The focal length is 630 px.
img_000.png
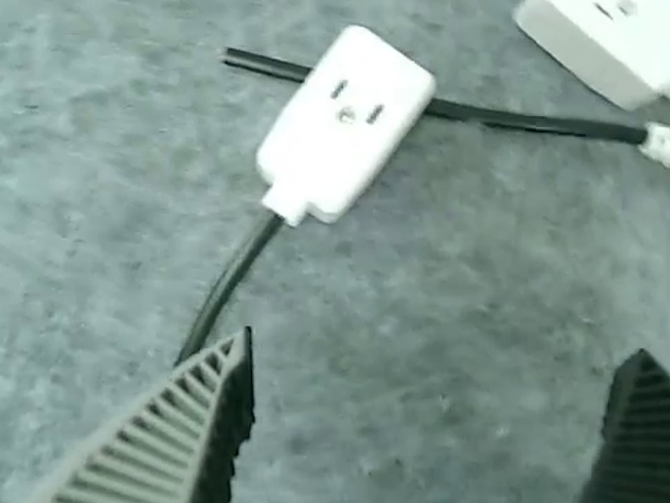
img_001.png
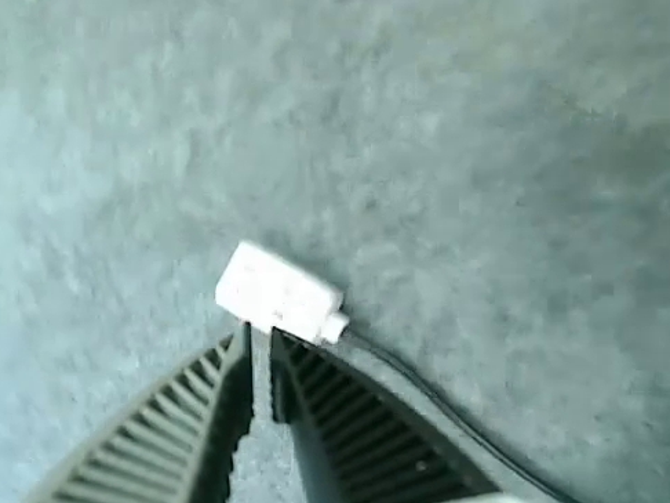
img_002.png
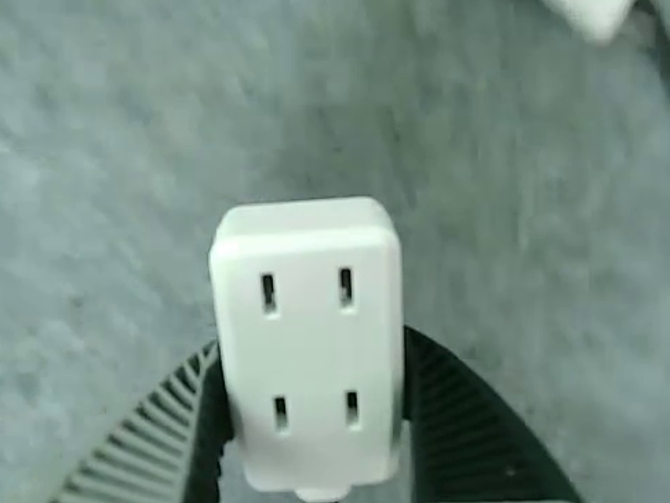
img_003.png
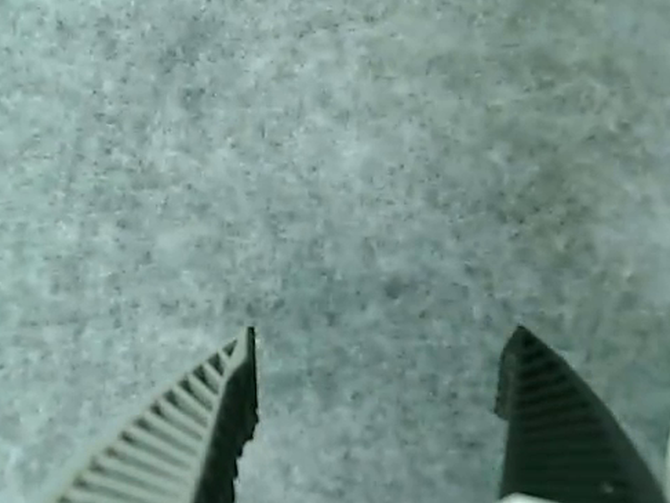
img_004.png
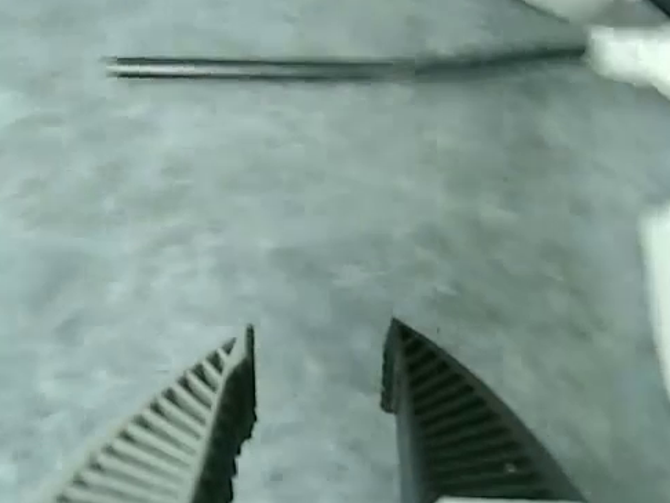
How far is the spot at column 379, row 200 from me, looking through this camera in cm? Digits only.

13.4

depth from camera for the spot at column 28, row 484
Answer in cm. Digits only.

13.3

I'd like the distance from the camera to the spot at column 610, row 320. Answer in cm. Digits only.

13.9

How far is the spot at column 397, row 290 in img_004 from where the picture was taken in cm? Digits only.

13.5

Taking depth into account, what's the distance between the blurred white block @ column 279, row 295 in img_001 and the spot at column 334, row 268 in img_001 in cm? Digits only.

2.4

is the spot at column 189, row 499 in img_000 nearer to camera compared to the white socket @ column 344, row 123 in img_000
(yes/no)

yes

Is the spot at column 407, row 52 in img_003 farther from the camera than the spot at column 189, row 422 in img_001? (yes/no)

yes

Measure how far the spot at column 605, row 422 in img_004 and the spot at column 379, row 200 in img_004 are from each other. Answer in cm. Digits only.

6.9

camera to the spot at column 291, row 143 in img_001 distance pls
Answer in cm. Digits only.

24.7

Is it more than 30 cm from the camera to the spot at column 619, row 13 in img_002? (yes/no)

no

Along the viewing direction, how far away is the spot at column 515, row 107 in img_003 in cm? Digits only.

13.2

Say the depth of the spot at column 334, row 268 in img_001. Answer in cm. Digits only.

24.4

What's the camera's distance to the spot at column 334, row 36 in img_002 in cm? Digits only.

12.6

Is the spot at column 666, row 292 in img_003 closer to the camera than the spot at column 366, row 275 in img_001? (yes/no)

yes

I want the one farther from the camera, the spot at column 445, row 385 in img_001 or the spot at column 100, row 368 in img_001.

spot at column 100, row 368 in img_001

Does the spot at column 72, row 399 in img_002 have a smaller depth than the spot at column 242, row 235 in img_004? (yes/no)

no

